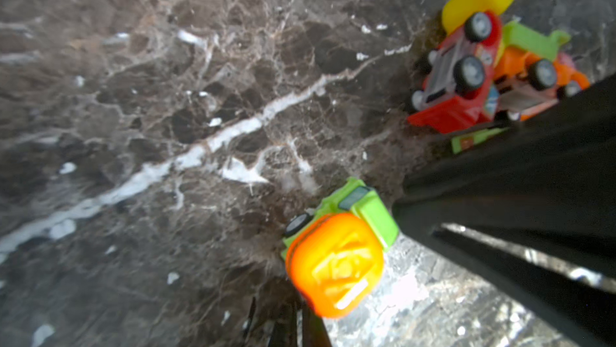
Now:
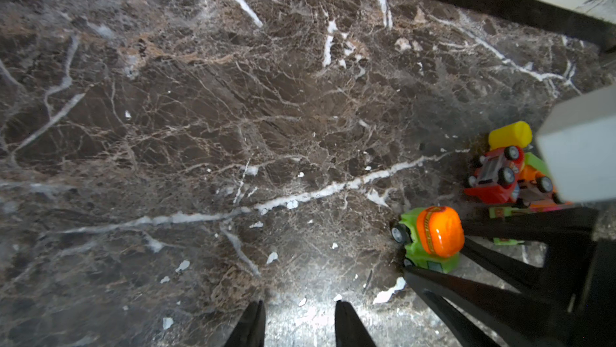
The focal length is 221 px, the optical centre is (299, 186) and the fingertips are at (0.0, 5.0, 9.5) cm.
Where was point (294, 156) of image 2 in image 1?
[42, 136]
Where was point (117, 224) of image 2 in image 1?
out of view
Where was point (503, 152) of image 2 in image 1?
[463, 31]
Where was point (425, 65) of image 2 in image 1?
out of view
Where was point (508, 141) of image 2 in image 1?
[473, 7]
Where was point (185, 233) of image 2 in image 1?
out of view
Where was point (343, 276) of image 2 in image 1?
[200, 323]
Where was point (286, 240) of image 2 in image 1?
[66, 297]
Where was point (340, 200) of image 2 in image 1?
[166, 194]
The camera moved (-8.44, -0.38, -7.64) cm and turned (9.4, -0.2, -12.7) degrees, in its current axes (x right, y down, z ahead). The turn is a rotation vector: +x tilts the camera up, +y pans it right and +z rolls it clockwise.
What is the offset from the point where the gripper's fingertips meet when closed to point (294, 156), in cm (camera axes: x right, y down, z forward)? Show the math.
Match in image 1: (42, 136)
Lens distortion: small
With the camera's turn undone = (42, 136) rotated by (-9.4, 0.2, 12.7) degrees = (67, 121)
Disparity in x = 67 - 294 = -227 px
Pixels from centre = 67 - 299 = -232 px
Depth = (focal length × move right - pixels from centre × move ahead) / disparity = (221 × (-8.44) - (-232) × (-7.64)) / (-227) = (-1865.24 - 1772.48) / (-227) = -3637.72 / (-227) = 16.0 cm
Right of the camera ≈ -0.4 cm
Down from the camera ≈ -2.0 cm
Offset = (right, down, depth) - fingertips = (-0.4, -2.0, 16.0) - (0.0, 5.0, 9.5) = (-0.4, -7.0, 6.5) cm
Between the fingers? no
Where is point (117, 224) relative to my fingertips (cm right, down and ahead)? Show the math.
Match in image 1: out of view, so can't triangulate
Depth by eye ≈ 12.9 cm
Right of the camera = (x - centre x) × depth / focal length = (117 - 299) × 12.9 / 221 = -10.6 cm
Down from the camera = (y - centre y) × depth / focal length = (224 - 186) × 12.9 / 221 = 2.2 cm
Offset = (right, down, depth) - fingertips = (-10.6, 2.2, 12.9) - (0.0, 5.0, 9.5) = (-10.6, -2.8, 3.4) cm
Between the fingers? no
